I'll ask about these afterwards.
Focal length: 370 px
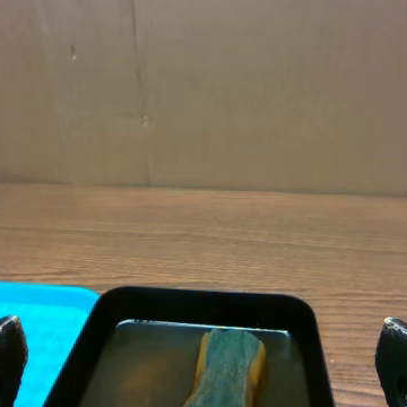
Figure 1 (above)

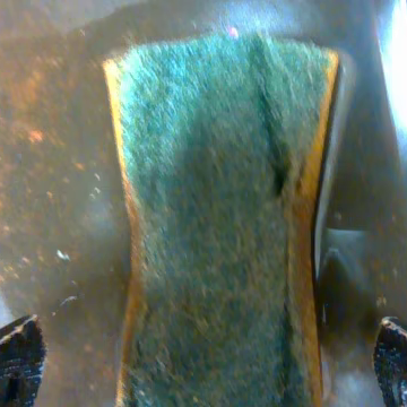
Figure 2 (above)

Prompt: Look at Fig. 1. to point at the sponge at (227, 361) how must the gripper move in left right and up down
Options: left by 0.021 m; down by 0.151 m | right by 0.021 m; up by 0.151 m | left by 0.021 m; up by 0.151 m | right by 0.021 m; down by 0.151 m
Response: right by 0.021 m; down by 0.151 m

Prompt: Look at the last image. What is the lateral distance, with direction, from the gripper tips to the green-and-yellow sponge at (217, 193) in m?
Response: right by 0.002 m

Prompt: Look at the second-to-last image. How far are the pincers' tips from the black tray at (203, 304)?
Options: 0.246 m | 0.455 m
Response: 0.246 m

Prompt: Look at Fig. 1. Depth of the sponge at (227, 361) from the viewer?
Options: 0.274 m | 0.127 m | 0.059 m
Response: 0.274 m

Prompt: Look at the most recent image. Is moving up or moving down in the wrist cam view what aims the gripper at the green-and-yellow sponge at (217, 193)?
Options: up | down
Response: up

